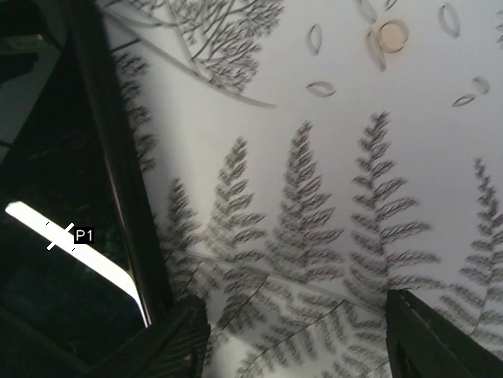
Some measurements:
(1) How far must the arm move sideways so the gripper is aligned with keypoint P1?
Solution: left: 6.8 centimeters
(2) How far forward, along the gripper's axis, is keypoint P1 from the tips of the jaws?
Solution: 0.6 centimeters
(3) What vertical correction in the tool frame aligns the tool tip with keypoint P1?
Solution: up: 2.0 centimeters
